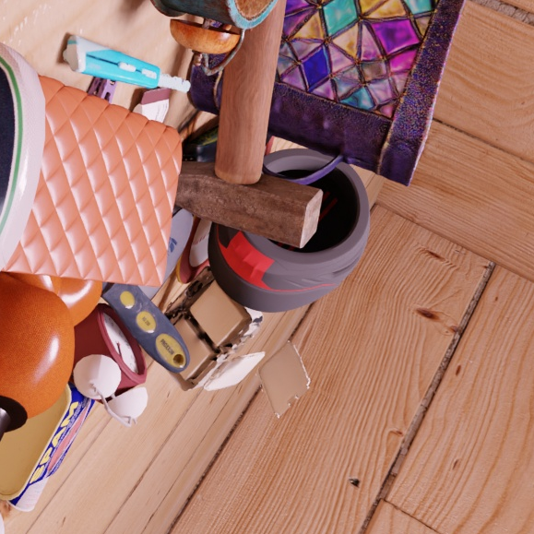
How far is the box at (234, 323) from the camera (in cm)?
105.0
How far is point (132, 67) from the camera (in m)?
0.570
